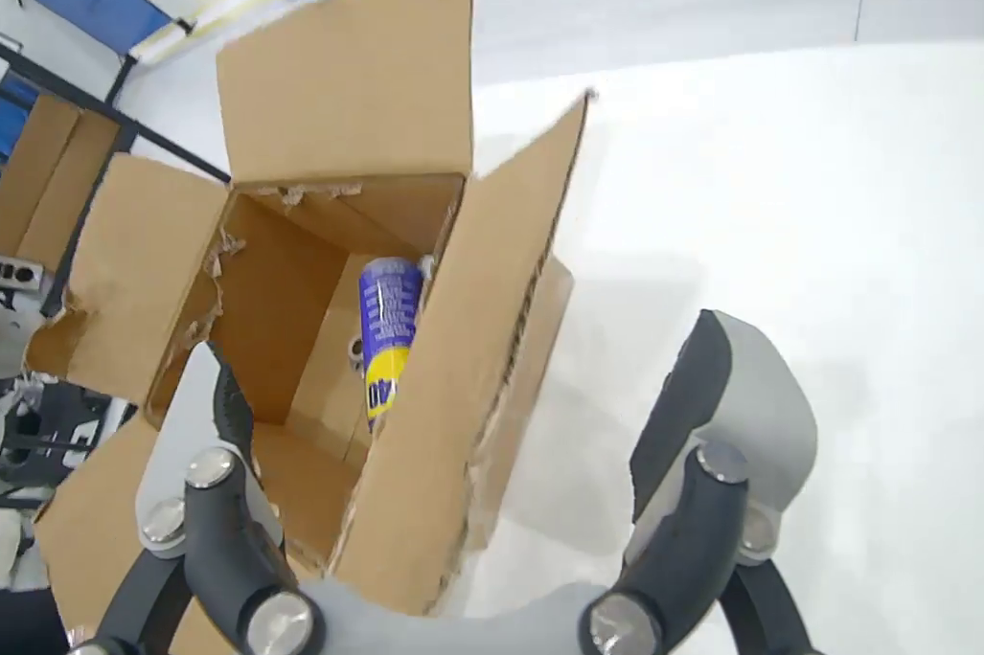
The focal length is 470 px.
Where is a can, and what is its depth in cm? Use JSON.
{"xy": [390, 336], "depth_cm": 40.4}
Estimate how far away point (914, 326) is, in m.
0.26
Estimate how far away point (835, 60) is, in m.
0.33
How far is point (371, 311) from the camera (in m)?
0.42
